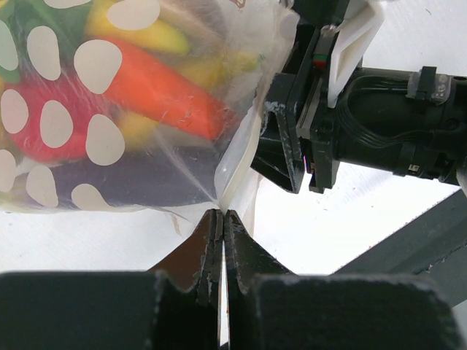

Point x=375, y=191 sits 32.4 centimeters from the camera.
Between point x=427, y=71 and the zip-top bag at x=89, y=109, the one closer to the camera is point x=427, y=71.
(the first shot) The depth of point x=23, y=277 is 3.4 centimeters.
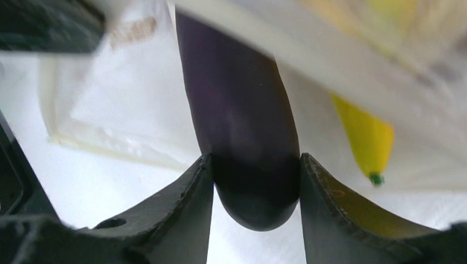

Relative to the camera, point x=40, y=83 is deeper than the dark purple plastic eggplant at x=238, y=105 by 20.2 centimeters.
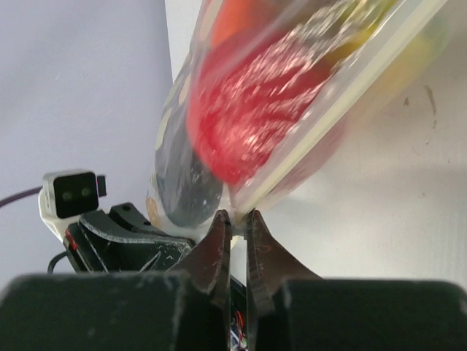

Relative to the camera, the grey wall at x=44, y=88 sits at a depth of 67.1 centimeters.
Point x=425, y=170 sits 19.3 centimeters from the camera.
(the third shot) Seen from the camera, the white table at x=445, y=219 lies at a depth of 18.5 centimeters.
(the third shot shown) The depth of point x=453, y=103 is 17.4 centimeters.
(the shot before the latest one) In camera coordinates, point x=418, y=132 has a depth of 17.9 centimeters.
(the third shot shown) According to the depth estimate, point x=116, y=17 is 70.4 centimeters from the camera.
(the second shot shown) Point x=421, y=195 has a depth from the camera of 17.3 centimeters.
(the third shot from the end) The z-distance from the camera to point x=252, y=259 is 8.7 centimeters.
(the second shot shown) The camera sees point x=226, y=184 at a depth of 13.9 centimeters.
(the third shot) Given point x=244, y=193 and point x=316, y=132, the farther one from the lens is point x=244, y=193.
